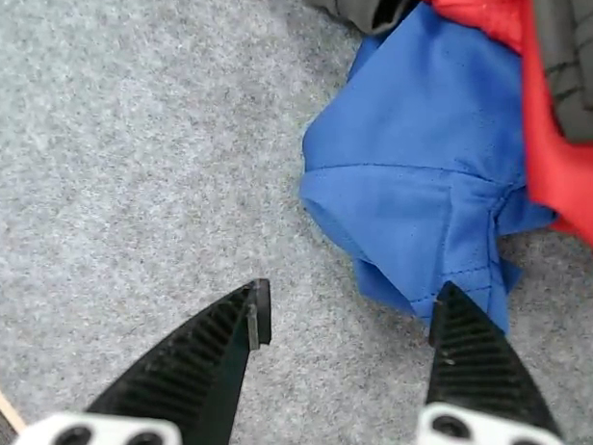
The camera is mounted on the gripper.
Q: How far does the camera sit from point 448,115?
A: 13.6cm.
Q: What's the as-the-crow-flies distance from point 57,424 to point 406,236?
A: 10.5cm.
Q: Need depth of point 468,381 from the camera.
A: 9.0cm.
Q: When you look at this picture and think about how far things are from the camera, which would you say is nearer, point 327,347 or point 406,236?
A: Point 406,236.
